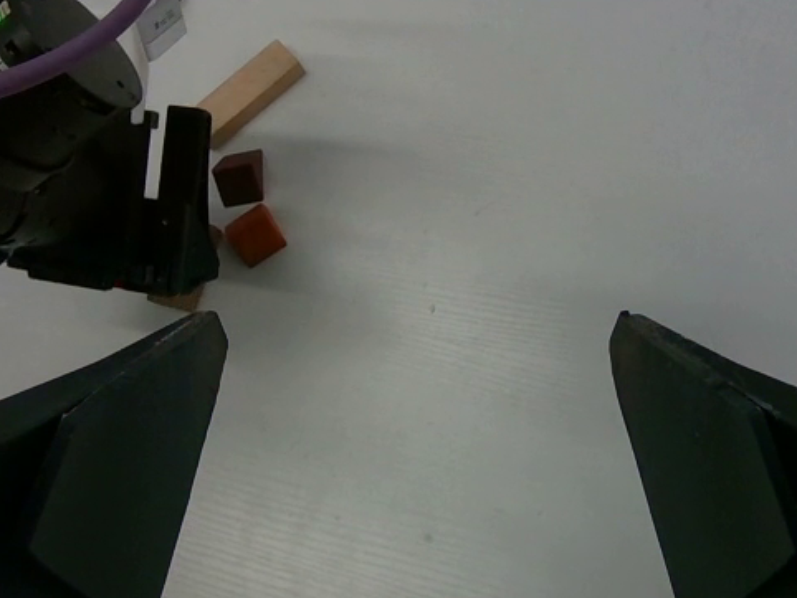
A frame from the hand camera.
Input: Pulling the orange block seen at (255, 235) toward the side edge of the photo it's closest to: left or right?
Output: left
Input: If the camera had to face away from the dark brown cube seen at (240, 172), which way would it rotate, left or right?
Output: right
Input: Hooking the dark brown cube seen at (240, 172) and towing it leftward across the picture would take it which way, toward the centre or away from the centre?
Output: away from the centre
